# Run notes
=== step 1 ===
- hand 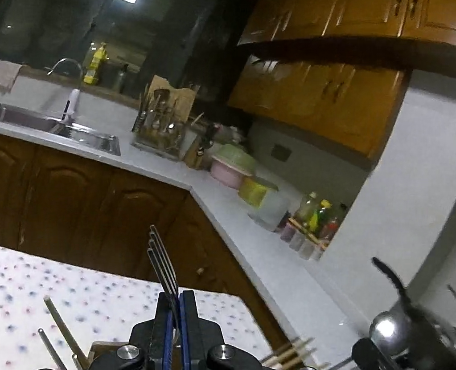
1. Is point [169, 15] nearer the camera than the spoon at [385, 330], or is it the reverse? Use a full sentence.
Of point [169, 15] and the spoon at [385, 330], nearest the camera position is the spoon at [385, 330].
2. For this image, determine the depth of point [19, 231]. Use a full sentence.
Relative to the camera, point [19, 231] sits at a depth of 97.5 centimetres.
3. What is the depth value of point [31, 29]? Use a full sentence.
The distance between the lens and point [31, 29] is 121.4 centimetres.
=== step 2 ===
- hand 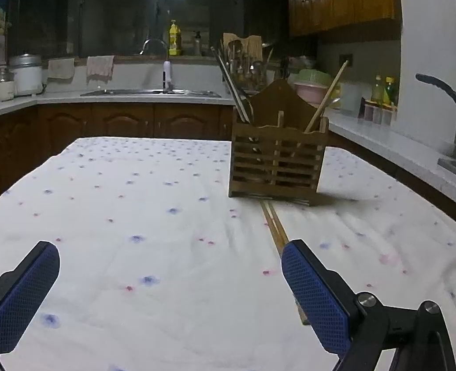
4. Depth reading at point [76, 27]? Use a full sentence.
The photo places point [76, 27] at a depth of 163.5 centimetres.
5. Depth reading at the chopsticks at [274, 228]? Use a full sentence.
In this image, the depth of the chopsticks at [274, 228] is roughly 34.5 centimetres.
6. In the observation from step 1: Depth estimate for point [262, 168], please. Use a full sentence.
The camera is separated from point [262, 168] by 176.4 centimetres.
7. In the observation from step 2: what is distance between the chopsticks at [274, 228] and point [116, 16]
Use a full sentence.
Measured in 3D, the distance from the chopsticks at [274, 228] to point [116, 16] is 209.7 centimetres.
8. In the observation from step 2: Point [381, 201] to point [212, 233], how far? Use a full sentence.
In the real scene, point [381, 201] and point [212, 233] are separated by 32.7 centimetres, point to point.
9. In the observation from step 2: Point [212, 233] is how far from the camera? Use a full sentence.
In camera coordinates, point [212, 233] has a depth of 32.2 centimetres.
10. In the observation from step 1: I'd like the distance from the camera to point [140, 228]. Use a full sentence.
The distance from the camera to point [140, 228] is 123.3 centimetres.
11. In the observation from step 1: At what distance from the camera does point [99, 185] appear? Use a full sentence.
The photo places point [99, 185] at a depth of 108.3 centimetres.
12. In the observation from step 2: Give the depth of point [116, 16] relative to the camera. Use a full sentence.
Along the camera's viewing axis, point [116, 16] is 167.7 centimetres out.
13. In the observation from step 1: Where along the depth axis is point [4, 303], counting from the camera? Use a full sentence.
The range from the camera to point [4, 303] is 27.5 centimetres.
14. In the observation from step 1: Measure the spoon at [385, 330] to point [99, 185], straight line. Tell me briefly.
Straight-line distance, the spoon at [385, 330] to point [99, 185]: 114.6 centimetres.
